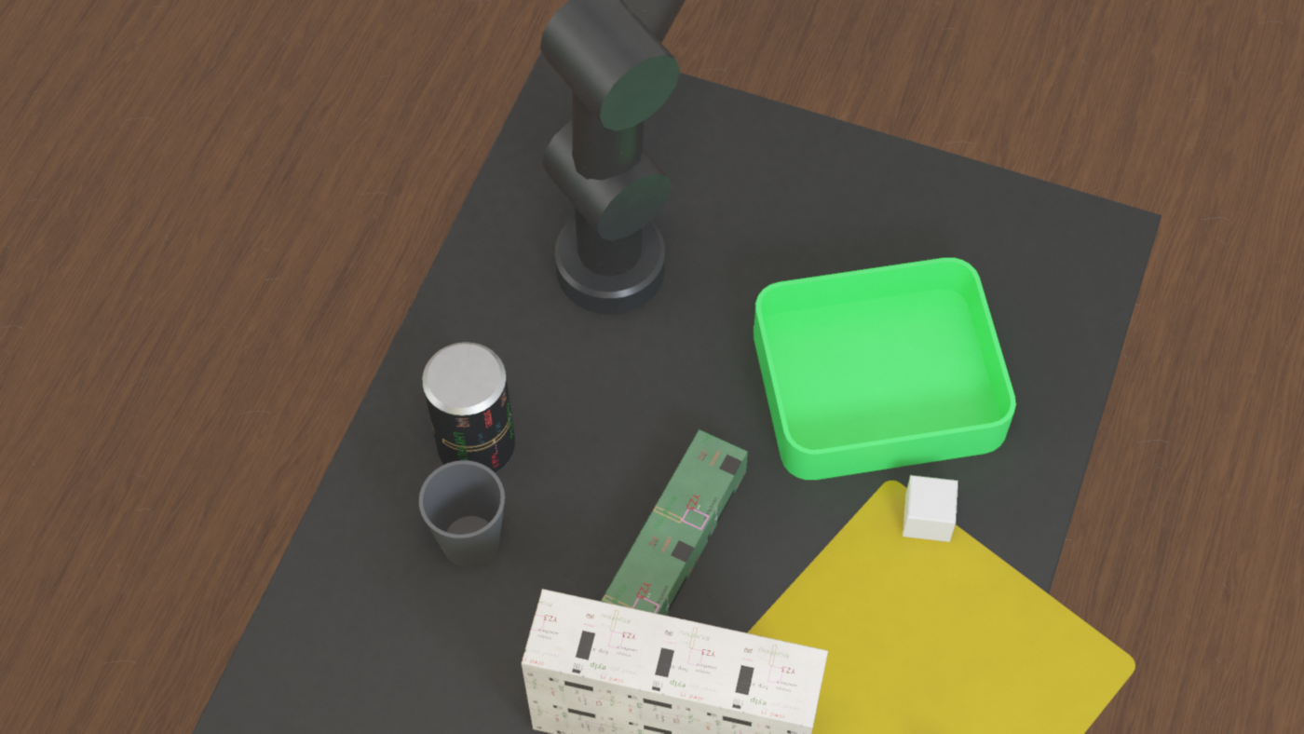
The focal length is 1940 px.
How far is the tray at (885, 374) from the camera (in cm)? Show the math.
True size ~ 17.8 cm
Edge pixels: (869, 269), (899, 466)
Size in the image = sqrt((899 - 869)**2 + (466 - 269)**2) = 199 px
Distance from the camera = focal length * true size / size in the image = 1940 * 17.8 / 199 = 173.5 cm
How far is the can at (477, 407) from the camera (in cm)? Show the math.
True size ~ 6.3 cm
Edge pixels: (430, 414), (509, 403)
Size in the image = sqrt((509 - 430)**2 + (414 - 403)**2) = 80 px
Distance from the camera = focal length * true size / size in the image = 1940 * 6.3 / 80 = 152.8 cm
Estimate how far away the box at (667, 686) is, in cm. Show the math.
True size ~ 21.1 cm
Edge pixels: (524, 656), (813, 718)
Size in the image = sqrt((813 - 524)**2 + (718 - 656)**2) = 296 px
Distance from the camera = focal length * true size / size in the image = 1940 * 21.1 / 296 = 138.3 cm
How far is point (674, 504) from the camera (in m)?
1.569
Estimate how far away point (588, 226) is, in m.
1.625
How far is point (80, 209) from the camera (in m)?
2.620
